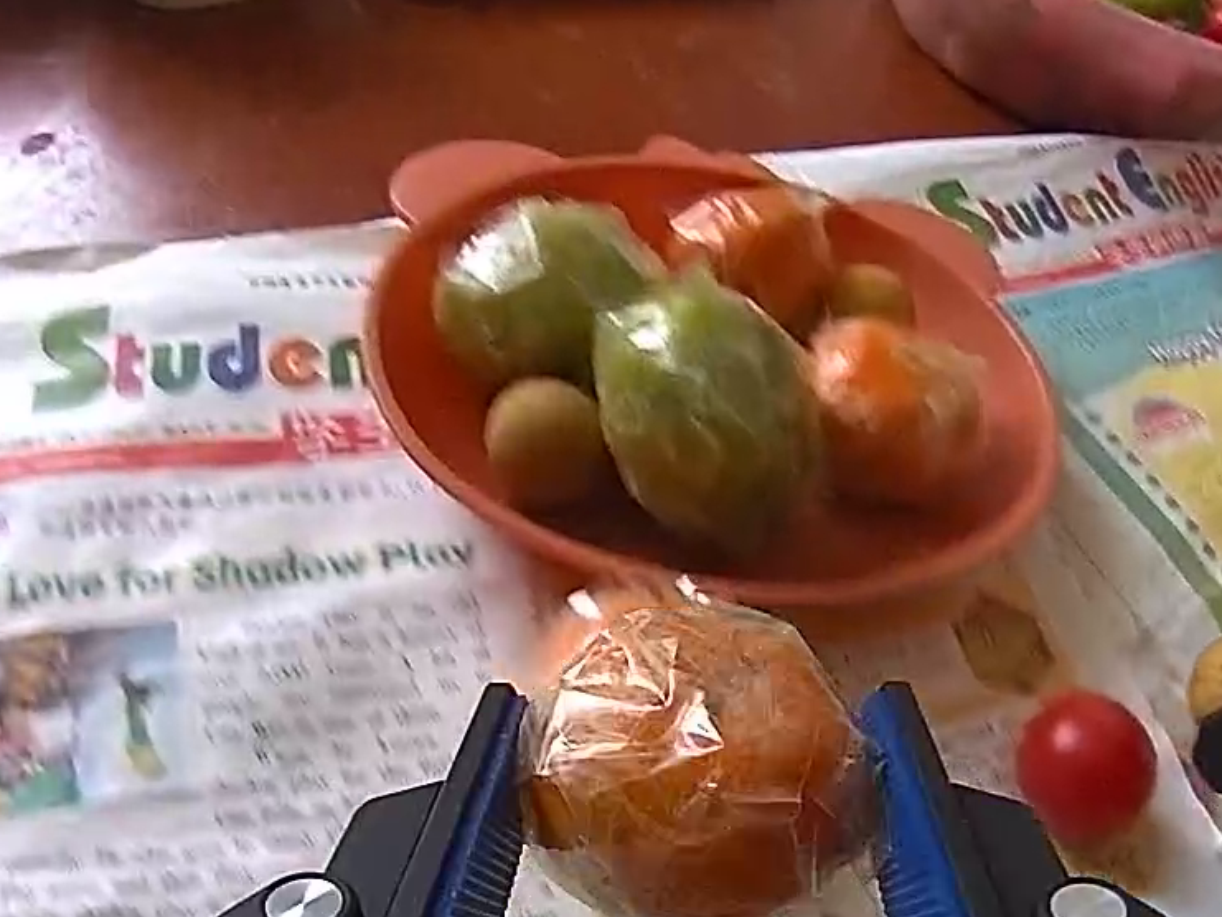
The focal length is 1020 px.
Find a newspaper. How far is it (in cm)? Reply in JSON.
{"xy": [53, 531], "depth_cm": 17.7}
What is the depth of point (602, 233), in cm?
21.1
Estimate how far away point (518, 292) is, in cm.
20.0
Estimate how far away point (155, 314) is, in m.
0.215
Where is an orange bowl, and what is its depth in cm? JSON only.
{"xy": [860, 540], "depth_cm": 22.0}
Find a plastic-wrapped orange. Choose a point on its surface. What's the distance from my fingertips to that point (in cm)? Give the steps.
Where the fingertips would meet: pixel (687, 741), depth: about 13.1 cm
Plastic-wrapped orange: pixel (695, 762), depth: about 9.8 cm
Forward = object depth - fingertip depth = 9.8 - 13.1 = -3.3 cm
Right of the fingertips: about 0.1 cm
Down from the fingertips: about -0.6 cm
Distance = sqrt(forward^2 + right^2 + down^2) = sqrt((-3.3)^2 + 0.1^2 + (-0.6)^2) = 3.4 cm
